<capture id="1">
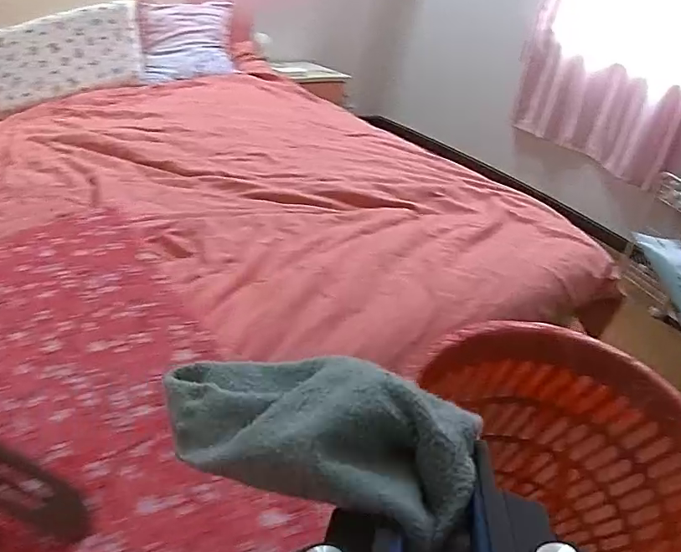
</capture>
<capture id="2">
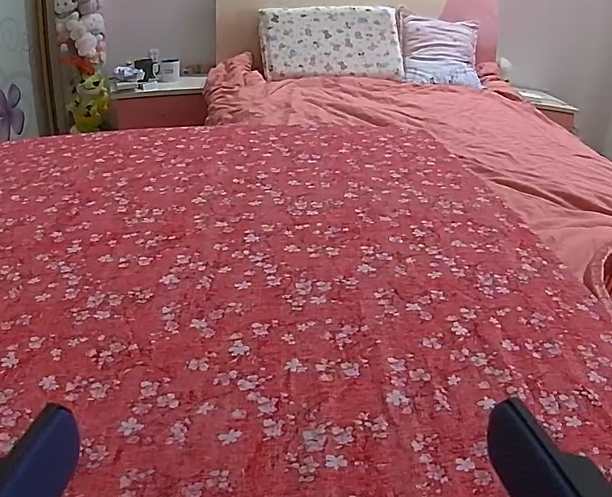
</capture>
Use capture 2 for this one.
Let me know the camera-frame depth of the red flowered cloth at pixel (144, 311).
The depth is 31.0 cm.
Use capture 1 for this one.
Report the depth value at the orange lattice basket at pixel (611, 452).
Estimated at 39.8 cm.
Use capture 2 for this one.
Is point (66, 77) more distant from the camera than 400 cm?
no
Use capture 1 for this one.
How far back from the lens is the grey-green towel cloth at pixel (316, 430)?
About 9.3 cm.
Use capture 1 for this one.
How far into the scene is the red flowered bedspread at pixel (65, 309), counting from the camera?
That's 34.4 cm.
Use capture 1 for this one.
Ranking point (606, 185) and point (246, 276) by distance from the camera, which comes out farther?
That's point (606, 185).
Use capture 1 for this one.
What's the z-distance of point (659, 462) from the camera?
I'd estimate 35.2 cm.
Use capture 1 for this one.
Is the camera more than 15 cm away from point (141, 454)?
yes
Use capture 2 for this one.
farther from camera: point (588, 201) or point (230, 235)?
I'd go with point (588, 201).
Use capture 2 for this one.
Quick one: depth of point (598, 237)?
The depth is 98.3 cm.
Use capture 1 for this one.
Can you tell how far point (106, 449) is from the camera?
It's 25.1 cm away.
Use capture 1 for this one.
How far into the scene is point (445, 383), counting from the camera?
The depth is 39.0 cm.
